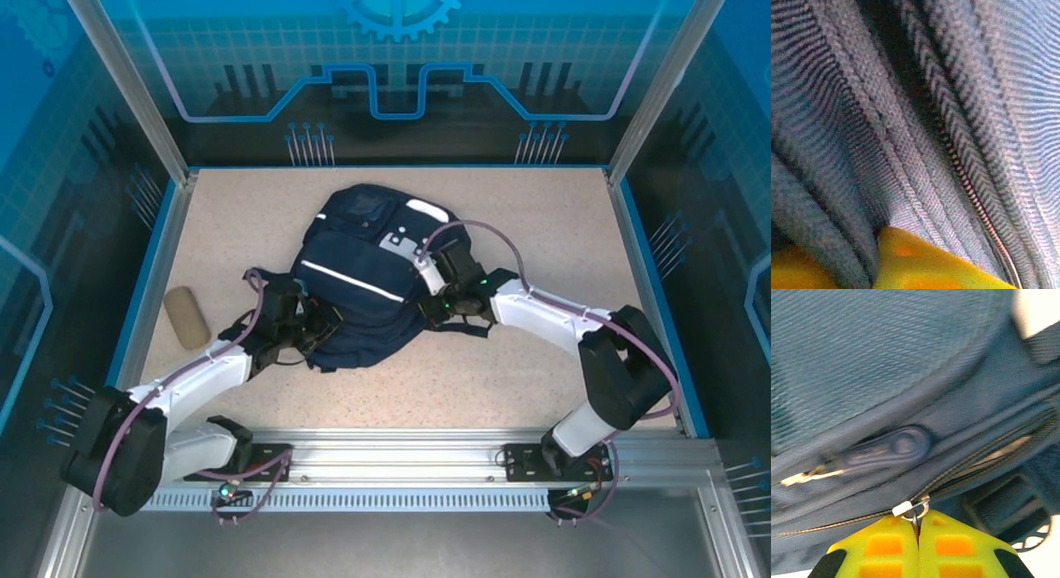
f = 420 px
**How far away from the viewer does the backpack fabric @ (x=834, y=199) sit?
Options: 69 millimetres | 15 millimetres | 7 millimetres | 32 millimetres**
69 millimetres

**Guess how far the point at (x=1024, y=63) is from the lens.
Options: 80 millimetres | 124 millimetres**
80 millimetres

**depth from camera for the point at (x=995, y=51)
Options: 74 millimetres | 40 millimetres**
74 millimetres

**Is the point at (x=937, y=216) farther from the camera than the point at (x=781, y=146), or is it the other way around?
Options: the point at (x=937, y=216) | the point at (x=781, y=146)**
the point at (x=937, y=216)

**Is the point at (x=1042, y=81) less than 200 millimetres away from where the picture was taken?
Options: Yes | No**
Yes

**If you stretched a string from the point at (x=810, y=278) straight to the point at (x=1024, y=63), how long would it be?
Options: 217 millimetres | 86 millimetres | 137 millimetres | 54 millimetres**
54 millimetres

